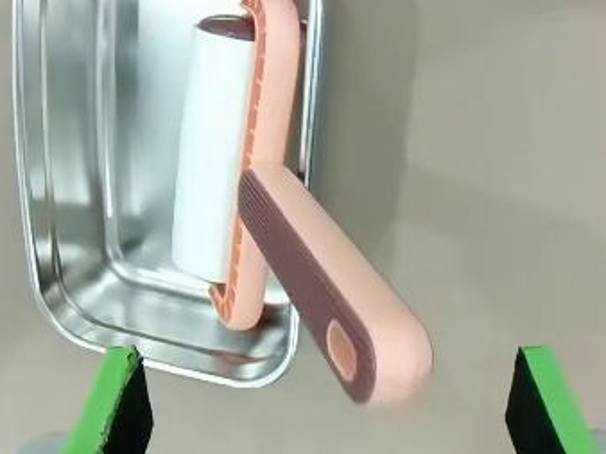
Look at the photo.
### what is distance of the handle @ 327,304 to the camera
Give it in millimetres. Just the number.
160

### Of point 311,264 and point 146,302, which has the smaller depth?
point 311,264

### What's the spatial distance between point 472,415 and the handle @ 327,304 in millimetres? Just the number.
182

### how much deeper in the frame is point 42,248 than point 533,453
Give it in millimetres. Just the number.
155

### Determine the distance from point 533,453 to point 42,248. Give it in millimetres. Just the number.
229

### the camera and point 63,113 more than 560 millimeters apart?
no

